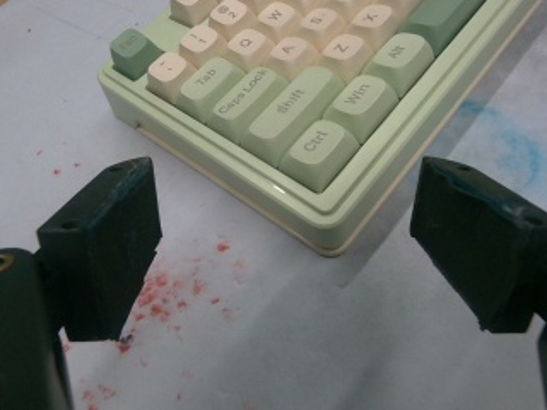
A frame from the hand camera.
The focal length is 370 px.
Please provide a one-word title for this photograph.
Keyboard

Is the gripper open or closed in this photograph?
The gripper is open.

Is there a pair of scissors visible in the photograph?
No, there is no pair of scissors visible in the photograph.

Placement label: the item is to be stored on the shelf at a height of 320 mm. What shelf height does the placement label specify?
320 mm

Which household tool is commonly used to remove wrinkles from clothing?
An iron

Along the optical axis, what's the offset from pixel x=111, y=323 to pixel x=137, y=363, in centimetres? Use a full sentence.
The depth gap between pixel x=111, y=323 and the farther pixel x=137, y=363 is 5.1cm.

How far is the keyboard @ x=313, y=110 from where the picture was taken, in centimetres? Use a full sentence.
The keyboard @ x=313, y=110 has a depth from the camera of 13.0cm.

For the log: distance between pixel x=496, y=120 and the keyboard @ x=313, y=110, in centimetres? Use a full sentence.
distance from pixel x=496, y=120 to the keyboard @ x=313, y=110 is roughly 7.1cm

